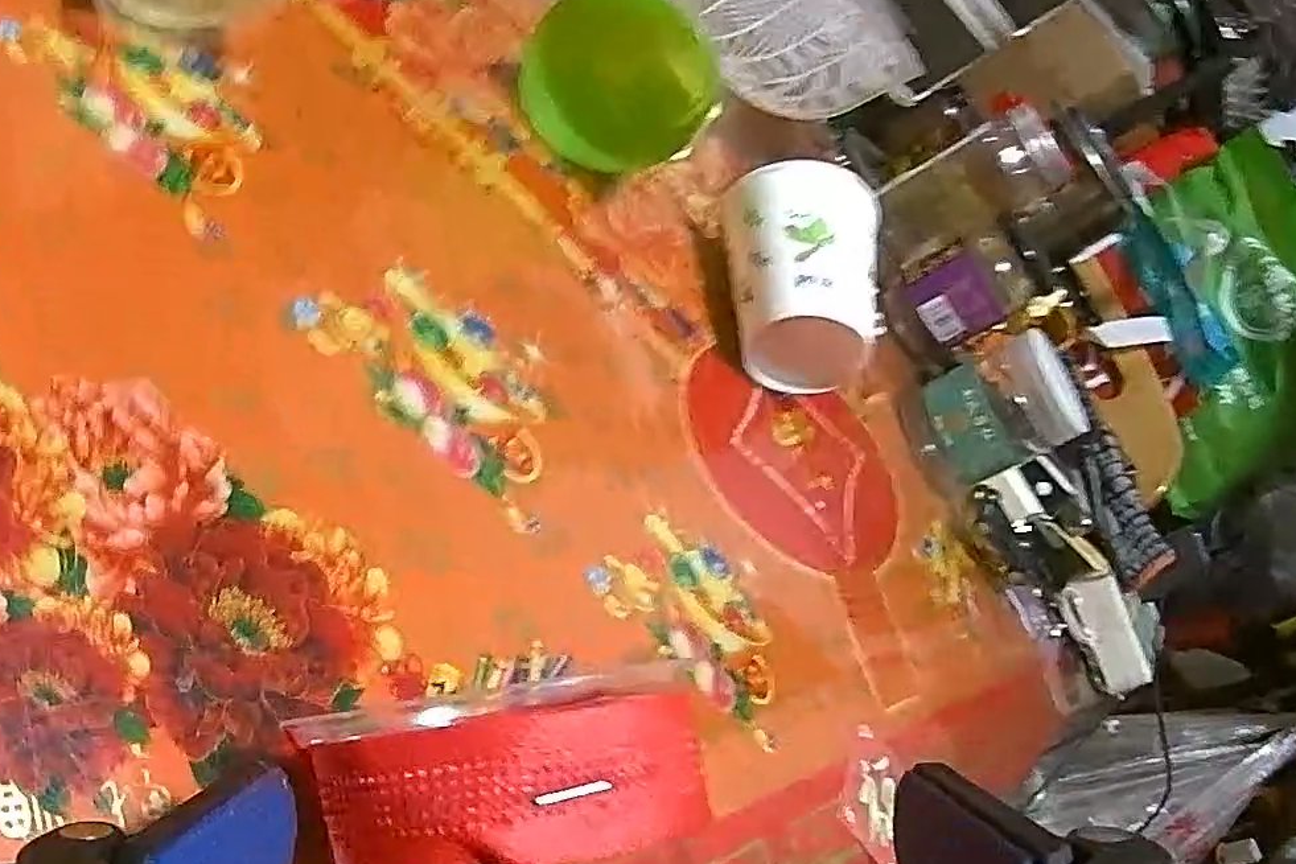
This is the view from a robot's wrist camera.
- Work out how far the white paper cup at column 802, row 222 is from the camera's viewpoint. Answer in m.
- 0.366 m
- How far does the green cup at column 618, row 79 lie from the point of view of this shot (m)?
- 0.335 m
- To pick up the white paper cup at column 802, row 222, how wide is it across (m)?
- 0.057 m
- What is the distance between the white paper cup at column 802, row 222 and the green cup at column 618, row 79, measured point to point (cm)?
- 9.1 cm
